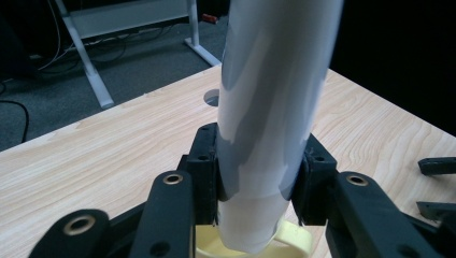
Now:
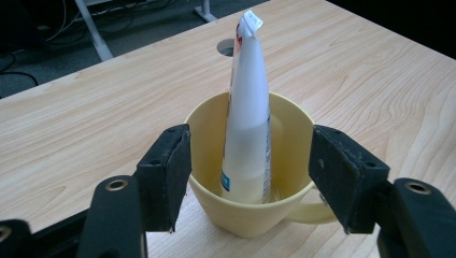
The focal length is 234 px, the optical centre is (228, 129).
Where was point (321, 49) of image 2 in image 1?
hidden
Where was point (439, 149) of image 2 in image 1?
[388, 192]
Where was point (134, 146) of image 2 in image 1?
[130, 194]
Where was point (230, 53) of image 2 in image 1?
[216, 102]
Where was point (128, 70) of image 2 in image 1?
[124, 120]
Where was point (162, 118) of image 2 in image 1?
[155, 167]
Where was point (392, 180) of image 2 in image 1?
hidden
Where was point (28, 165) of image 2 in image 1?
[34, 213]
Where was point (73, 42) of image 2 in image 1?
[65, 71]
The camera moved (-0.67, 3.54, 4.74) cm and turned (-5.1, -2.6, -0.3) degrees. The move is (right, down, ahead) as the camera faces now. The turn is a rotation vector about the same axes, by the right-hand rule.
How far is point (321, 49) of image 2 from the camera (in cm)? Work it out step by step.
In image 1: hidden, so can't triangulate
Depth: about 36.5 cm
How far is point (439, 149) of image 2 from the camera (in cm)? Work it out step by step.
In image 1: (388, 192)
Lens distortion: small
Without the rotation = (388, 192) rotated by (5.1, 2.6, 0.3) degrees = (400, 173)
Parallax in x = 400 - 439 = -39 px
Pixels from centre = 400 - 228 = 172 px
Depth = (focal length * move right - pixels from centre * move ahead) / parallax = (234 * (-0.67) - 172 * 4.74) / (-39) = (-156.78 - 815.28) / (-39) = -972.06 / (-39) = 24.9 cm
